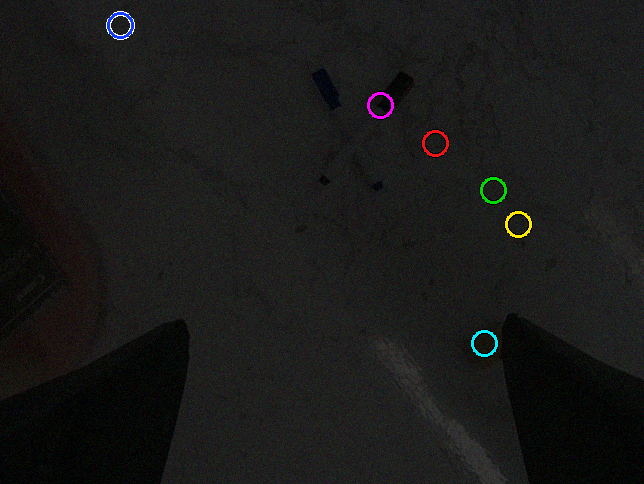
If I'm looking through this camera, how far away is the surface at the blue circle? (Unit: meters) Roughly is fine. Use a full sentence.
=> As far as I can tell, the surface at the blue circle is 0.48 m from the camera.
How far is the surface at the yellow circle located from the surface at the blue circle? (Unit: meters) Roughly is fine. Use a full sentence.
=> The vector from the surface at the yellow circle to the surface at the blue circle has a length of 0.37 m.
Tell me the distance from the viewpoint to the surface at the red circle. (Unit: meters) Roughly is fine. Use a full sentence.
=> The surface at the red circle appears at a camera distance of 0.42 m.
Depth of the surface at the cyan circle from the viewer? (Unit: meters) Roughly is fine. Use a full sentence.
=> The range from the camera to the surface at the cyan circle is 0.39 m.
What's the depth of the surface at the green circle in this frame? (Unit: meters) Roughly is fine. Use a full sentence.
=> The distance from the camera to the surface at the green circle is 0.40 m.
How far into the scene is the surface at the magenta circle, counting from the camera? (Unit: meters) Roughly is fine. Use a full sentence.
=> From where the picture was taken, the surface at the magenta circle is about 0.42 m away.
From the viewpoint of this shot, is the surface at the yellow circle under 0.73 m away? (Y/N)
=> Y
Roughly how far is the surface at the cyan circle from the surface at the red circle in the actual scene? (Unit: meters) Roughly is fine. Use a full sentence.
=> The straight-line distance between the surface at the cyan circle and the surface at the red circle is 0.15 m.
